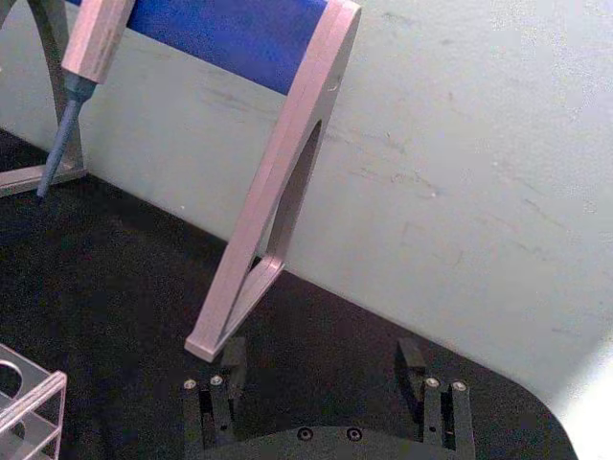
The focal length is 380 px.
<question>Need depth of the surface at 301,402 from the camera. Measure in centimeters.</question>
<answer>29.4</answer>
<question>Distance between the surface at 466,27 and the surface at 155,333 please
Measure in centimeters.</question>
<answer>37.1</answer>
<question>For this image, is the surface at 466,27 less than 20 cm away from the camera? (yes/no)</question>
<answer>no</answer>
<question>Where along the depth axis is the surface at 155,333, counting from the camera, in centimeters?</question>
<answer>30.2</answer>
<question>Does the surface at 387,330 fall at a range of less than 70 cm from the camera? (yes/no)</question>
<answer>yes</answer>
<question>Looking at this photo, what's the depth of the surface at 145,303, in centimeters?</question>
<answer>32.6</answer>
<question>Tell me how far it is between the surface at 432,136 and the surface at 145,303. Measure in centimeters.</question>
<answer>30.7</answer>
<question>Need depth of the surface at 478,396 from the camera. Measure in centimeters.</question>
<answer>37.4</answer>
